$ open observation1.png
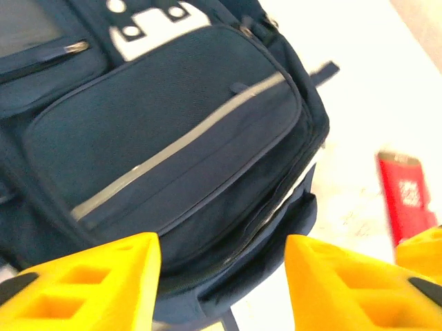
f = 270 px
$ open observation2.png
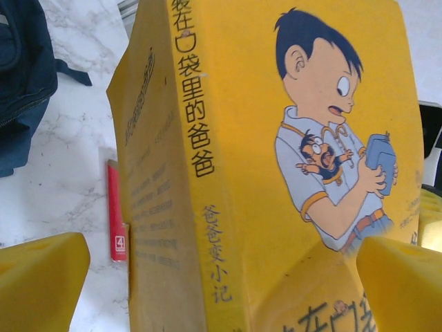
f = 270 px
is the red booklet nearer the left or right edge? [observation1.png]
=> Right.
